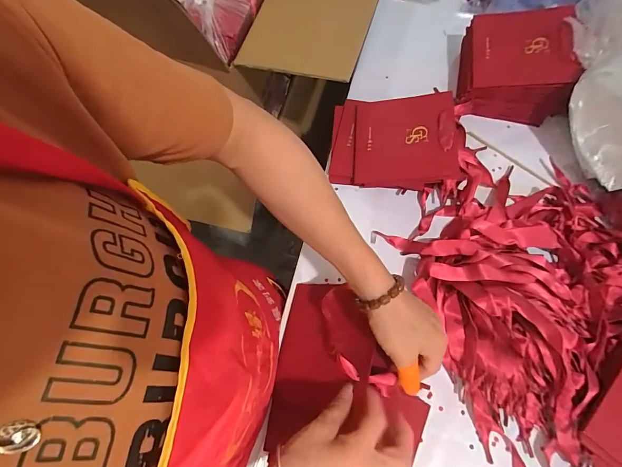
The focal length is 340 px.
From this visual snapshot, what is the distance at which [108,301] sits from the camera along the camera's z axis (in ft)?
0.488

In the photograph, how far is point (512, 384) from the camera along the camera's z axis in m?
0.390

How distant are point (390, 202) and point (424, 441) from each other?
0.319 metres

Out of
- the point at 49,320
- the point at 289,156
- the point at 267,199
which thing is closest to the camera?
the point at 49,320

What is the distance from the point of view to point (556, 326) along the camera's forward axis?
38.6 centimetres

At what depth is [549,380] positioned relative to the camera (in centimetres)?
38.5

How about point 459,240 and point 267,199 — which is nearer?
point 267,199

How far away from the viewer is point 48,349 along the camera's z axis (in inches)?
5.29

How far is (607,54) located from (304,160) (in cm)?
46.7

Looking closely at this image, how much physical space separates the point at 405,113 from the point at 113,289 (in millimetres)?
470

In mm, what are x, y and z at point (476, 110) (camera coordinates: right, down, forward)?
(269, -200, 557)

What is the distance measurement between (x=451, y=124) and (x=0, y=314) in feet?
1.637

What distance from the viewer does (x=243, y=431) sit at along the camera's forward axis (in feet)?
1.052

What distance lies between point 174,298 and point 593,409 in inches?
18.19

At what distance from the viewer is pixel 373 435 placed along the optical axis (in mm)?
288

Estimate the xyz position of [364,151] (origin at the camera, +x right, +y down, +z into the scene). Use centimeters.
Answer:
(8.0, -12.2, 51.1)

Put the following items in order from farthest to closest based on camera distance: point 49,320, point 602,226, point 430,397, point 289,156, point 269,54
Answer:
point 269,54
point 602,226
point 430,397
point 289,156
point 49,320

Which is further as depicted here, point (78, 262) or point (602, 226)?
point (602, 226)

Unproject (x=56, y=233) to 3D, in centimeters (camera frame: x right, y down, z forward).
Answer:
(-10.5, 0.0, 14.1)

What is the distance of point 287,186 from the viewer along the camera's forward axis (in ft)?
0.982

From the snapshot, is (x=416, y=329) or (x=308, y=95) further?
(x=308, y=95)

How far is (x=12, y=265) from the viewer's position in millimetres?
128

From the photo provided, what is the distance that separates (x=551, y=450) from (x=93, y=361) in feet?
1.549
